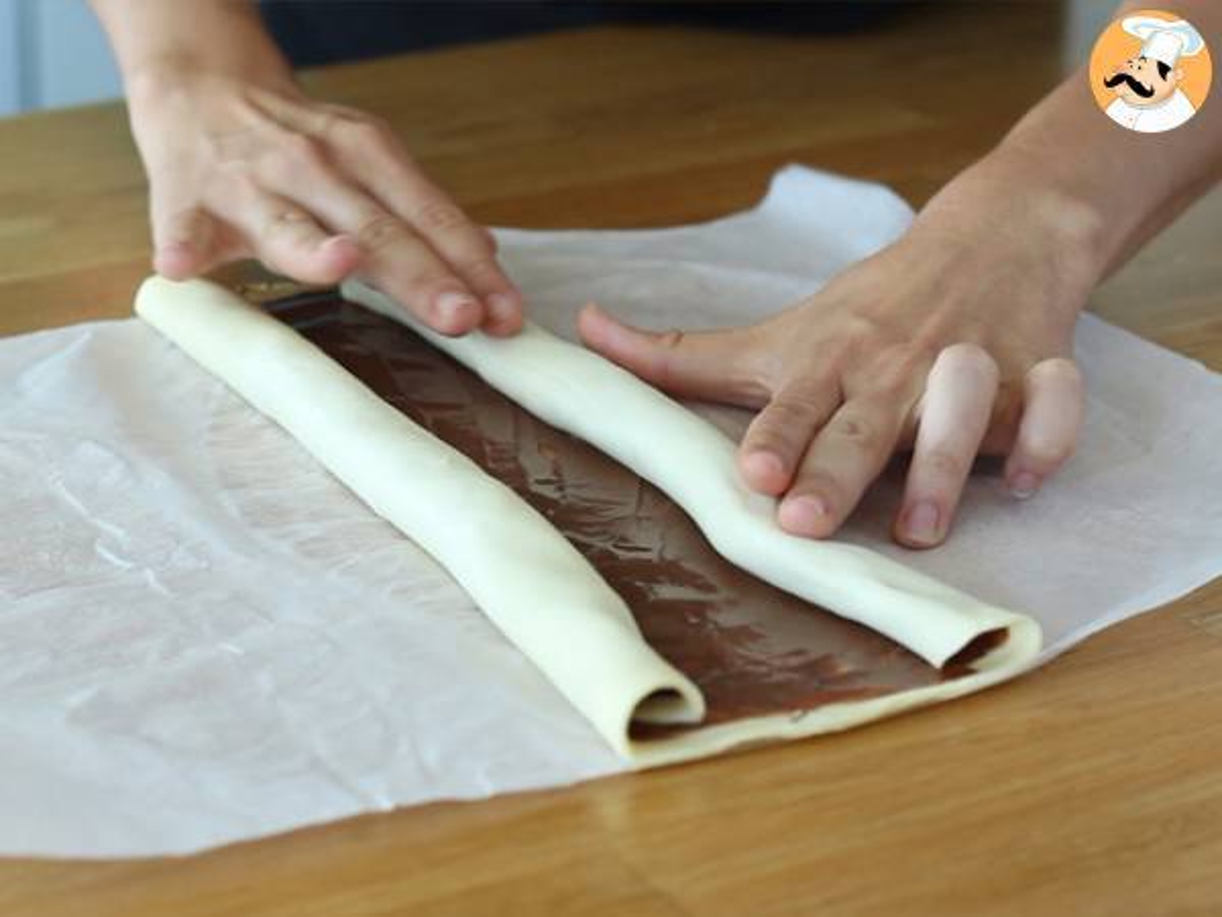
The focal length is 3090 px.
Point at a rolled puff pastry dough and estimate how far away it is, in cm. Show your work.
Pixel: (540, 553)
Endpoints: (137, 308), (980, 687)
Size in pixels = sqrt((980 - 137)^2 + (687 - 308)^2) = 924 px
Physical size ≈ 32.0 cm
Distance from the camera = focal length * physical size / size in pixels = 3090 * 32.0 / 924 = 107.0 cm
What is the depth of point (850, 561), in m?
1.03
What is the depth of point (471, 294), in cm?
122.4
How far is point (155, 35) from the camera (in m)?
1.36
